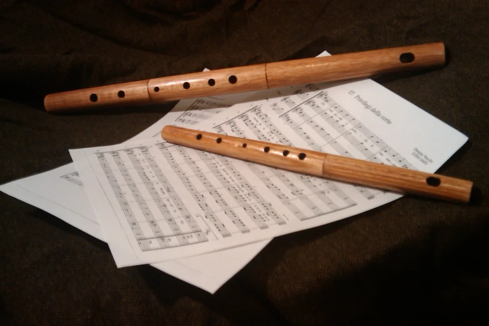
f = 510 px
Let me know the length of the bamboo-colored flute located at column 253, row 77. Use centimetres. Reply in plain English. Tip to tip, the bamboo-colored flute located at column 253, row 77 measures about 35.3 centimetres.
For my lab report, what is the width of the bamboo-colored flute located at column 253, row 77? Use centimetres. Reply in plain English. The bamboo-colored flute located at column 253, row 77 measures 2.2 centimetres across.
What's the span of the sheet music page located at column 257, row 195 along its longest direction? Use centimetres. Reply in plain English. The maximum extent of the sheet music page located at column 257, row 195 is roughly 28.9 centimetres.
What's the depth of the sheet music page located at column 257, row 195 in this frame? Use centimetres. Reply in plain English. The camera depth at the sheet music page located at column 257, row 195 is 39.7 centimetres.
